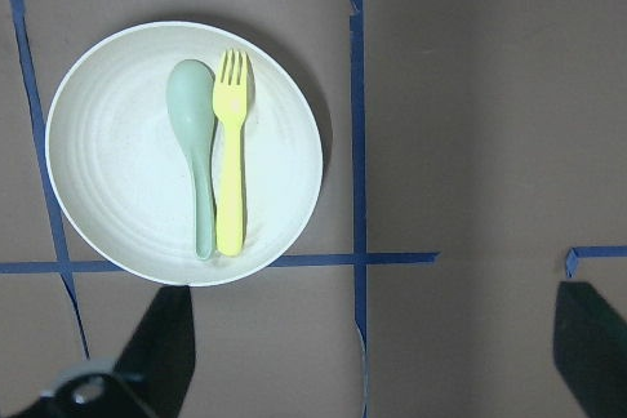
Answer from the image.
For alignment with the plate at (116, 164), what lateral step should the arm take? Use a full sentence. The left/right displacement of the plate relative to the tool tip is 180mm left.
How far are the fingers' ends from the fork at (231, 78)? Use a full sentence. Measured from the fingertips, the fork is 293mm away.
Along the approach axis only, how far from the fingertips to the plate? Use a full sentence. The approach-axis offset between the TCP and the plate is 295mm.
